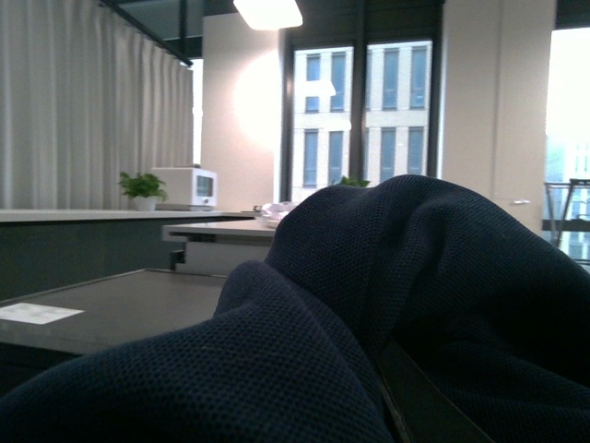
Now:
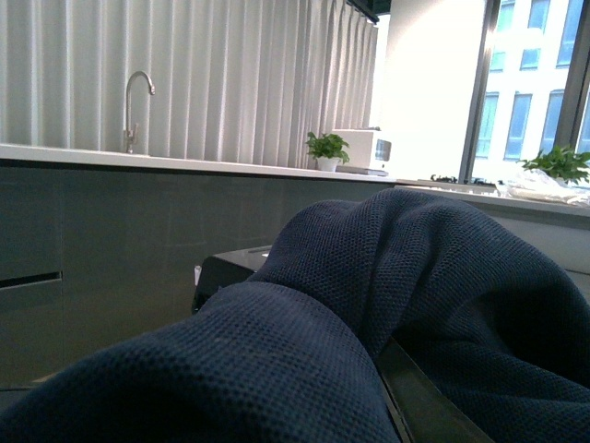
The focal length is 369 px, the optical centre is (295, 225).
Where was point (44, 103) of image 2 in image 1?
out of view
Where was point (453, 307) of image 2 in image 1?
on the gripper
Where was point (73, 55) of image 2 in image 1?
out of view
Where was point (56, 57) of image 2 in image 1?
out of view
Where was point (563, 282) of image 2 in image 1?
on the gripper
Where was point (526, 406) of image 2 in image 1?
on the gripper
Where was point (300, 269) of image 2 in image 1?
on the gripper
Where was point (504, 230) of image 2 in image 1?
on the gripper
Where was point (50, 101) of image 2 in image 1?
out of view
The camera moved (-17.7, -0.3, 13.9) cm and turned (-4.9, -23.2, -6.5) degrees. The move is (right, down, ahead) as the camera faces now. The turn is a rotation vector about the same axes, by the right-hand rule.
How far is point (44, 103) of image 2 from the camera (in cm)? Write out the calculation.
In image 1: out of view, so can't triangulate
Depth ≈ 167.3 cm
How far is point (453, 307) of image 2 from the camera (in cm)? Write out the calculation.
In image 1: it moves with the camera, so can't triangulate
Depth ≈ 8.3 cm
